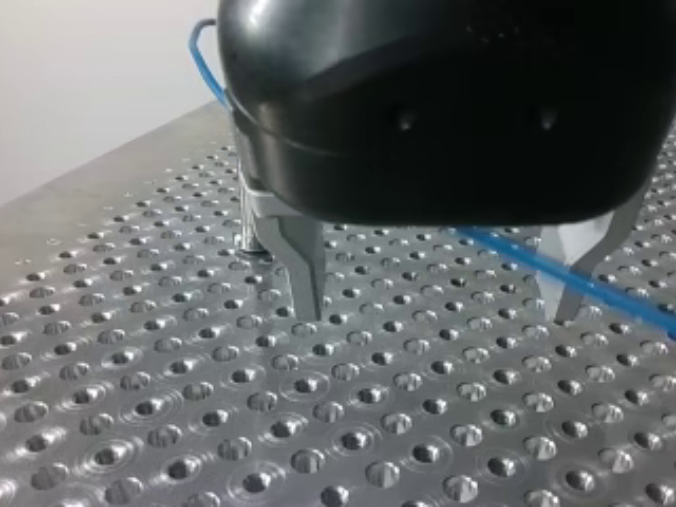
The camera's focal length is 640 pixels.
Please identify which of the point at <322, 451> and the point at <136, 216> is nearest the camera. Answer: The point at <322, 451>
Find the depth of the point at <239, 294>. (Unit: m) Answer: 0.246 meters
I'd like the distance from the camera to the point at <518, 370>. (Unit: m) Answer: 0.203 meters
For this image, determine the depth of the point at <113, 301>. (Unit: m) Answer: 0.242 meters
